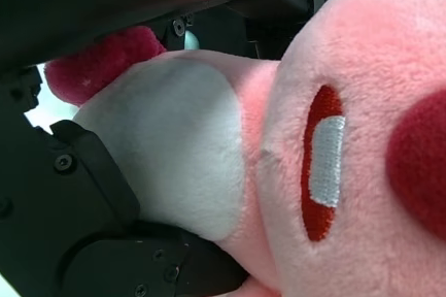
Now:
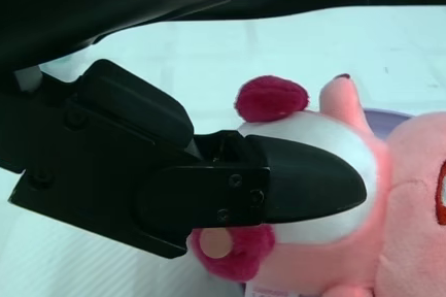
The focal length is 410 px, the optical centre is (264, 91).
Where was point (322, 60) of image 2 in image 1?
hidden
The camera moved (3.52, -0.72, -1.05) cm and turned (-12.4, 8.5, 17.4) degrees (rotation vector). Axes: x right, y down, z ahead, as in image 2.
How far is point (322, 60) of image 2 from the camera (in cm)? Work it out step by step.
Match in image 1: hidden, so can't triangulate
Depth by eye ≈ 43.5 cm
